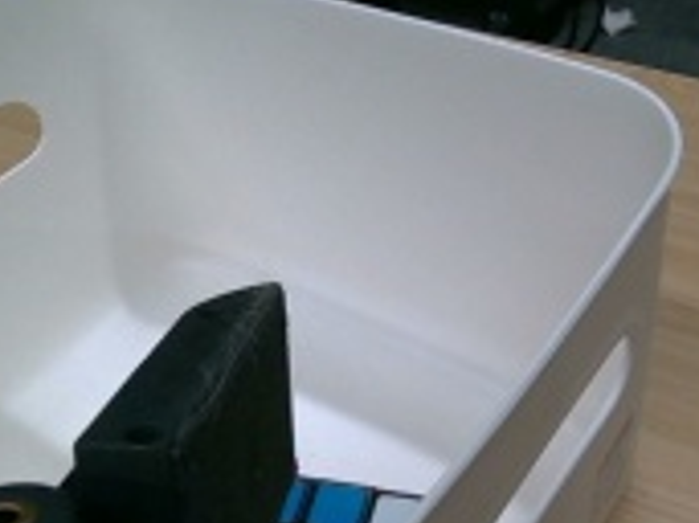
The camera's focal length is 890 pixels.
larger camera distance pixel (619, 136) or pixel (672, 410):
pixel (672, 410)
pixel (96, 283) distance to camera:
16.1 in
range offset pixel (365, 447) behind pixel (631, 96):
4.1 in
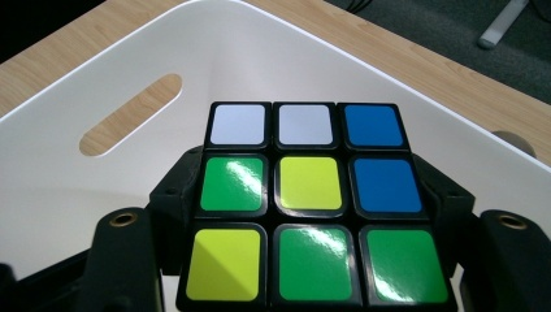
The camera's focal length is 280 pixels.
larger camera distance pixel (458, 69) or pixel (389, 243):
pixel (458, 69)
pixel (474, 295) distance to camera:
2.5 in
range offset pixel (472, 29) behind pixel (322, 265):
47.6 in
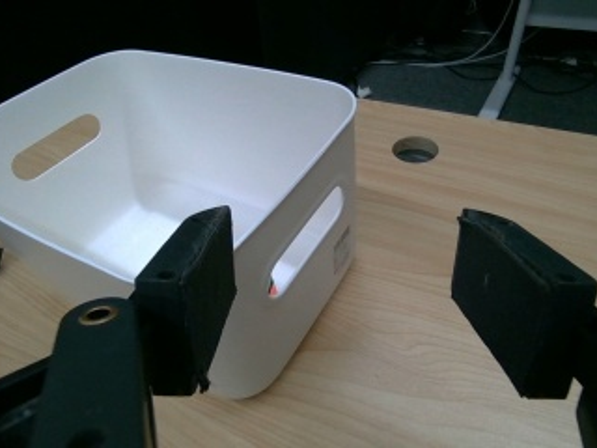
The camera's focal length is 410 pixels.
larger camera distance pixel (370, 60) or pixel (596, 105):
pixel (370, 60)
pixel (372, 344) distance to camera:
11.6 in
